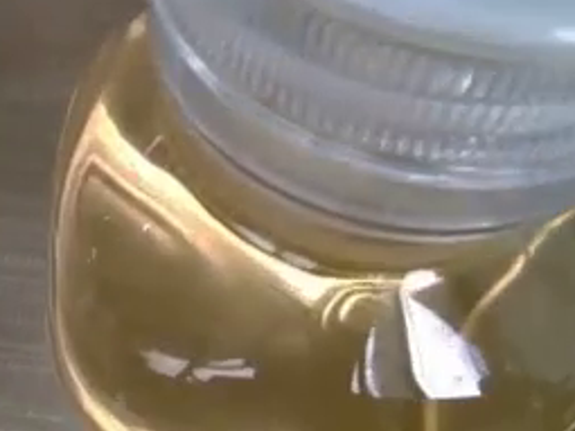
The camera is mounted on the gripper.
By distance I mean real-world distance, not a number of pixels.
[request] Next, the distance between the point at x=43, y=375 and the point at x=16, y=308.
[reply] Close to 23 millimetres.
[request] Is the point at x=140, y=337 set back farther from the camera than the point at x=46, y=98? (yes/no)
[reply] No.
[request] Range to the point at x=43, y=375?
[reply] 204 millimetres or so.
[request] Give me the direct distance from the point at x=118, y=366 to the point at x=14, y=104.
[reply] roughly 207 millimetres
